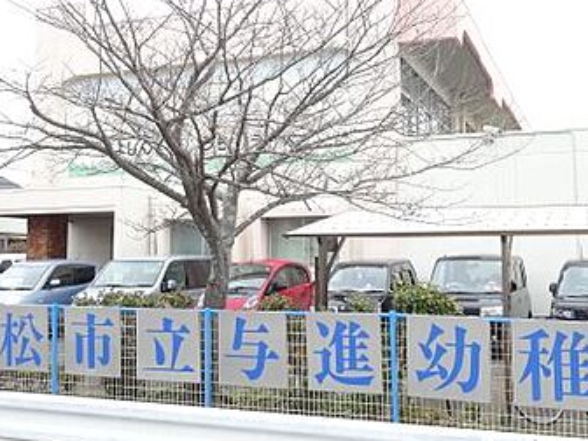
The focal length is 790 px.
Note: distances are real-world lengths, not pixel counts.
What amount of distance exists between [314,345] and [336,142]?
115 inches

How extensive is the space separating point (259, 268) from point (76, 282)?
431cm

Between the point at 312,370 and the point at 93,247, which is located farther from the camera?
the point at 93,247

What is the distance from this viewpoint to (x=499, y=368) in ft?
22.7

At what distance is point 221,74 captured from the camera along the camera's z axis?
11199mm

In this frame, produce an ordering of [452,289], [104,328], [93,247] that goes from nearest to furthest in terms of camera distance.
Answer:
1. [104,328]
2. [452,289]
3. [93,247]

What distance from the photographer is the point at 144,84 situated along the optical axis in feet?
26.6

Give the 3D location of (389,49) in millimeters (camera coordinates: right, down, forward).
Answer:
(1370, -2453, 11279)

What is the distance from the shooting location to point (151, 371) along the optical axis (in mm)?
7898

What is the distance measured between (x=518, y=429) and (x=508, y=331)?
933 millimetres

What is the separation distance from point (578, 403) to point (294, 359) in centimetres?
250

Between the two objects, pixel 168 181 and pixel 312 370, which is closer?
pixel 312 370

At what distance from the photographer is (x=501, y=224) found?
10.8 meters

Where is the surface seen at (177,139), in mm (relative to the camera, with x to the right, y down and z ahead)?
(-1220, -854, 8252)

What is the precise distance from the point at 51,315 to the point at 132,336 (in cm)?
93

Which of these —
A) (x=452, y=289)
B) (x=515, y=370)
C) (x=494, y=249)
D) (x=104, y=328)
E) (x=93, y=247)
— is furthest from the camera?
(x=93, y=247)

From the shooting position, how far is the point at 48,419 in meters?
5.52

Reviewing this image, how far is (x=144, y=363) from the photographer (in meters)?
7.92

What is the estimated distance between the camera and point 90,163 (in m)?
19.2

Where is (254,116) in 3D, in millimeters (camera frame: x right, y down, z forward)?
(-470, -1242, 9381)

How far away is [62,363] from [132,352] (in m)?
0.80

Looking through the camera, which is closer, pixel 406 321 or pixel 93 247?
pixel 406 321

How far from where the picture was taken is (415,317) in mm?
7026
